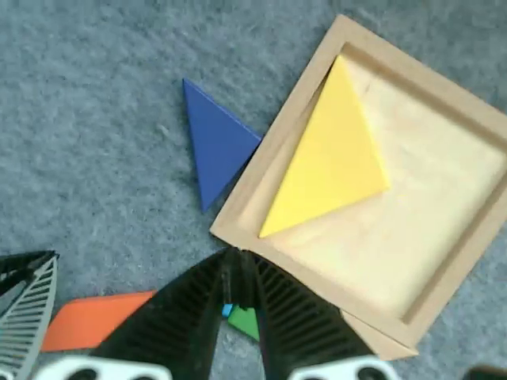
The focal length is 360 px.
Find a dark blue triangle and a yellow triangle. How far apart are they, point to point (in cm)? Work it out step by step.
Dark blue triangle: pixel (212, 142), depth: about 17.0 cm
Yellow triangle: pixel (329, 162), depth: about 16.9 cm
Offset across the image: about 5.6 cm
Depth offset = 17.0 - 16.9 = 0.1 cm
Straight-line distance = sqrt(offset across the image^2 + depth offset^2) = sqrt(5.6^2 + 0.1^2) = 5.6 cm
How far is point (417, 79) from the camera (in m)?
0.164
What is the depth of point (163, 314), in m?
0.090
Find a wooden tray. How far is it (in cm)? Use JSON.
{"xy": [273, 151], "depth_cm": 17.1}
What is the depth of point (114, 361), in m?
0.075
